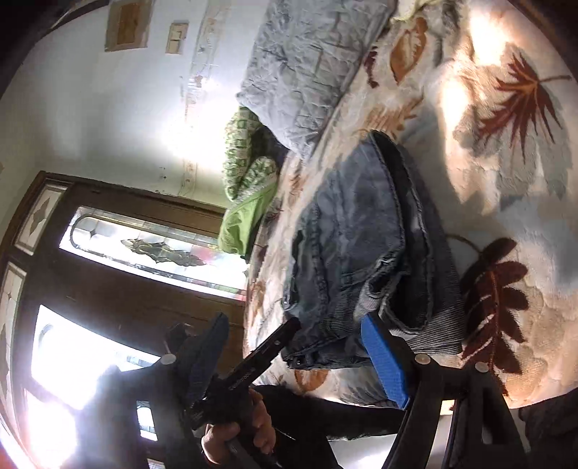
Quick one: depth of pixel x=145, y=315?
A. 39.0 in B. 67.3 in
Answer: A. 39.0 in
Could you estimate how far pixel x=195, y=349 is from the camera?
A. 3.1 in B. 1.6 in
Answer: A. 3.1 in
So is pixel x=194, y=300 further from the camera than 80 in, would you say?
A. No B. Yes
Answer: A. No
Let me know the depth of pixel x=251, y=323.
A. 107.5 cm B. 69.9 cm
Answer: B. 69.9 cm
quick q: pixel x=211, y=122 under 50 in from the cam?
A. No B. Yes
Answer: B. Yes
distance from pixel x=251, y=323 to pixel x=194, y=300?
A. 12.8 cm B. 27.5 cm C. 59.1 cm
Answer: C. 59.1 cm
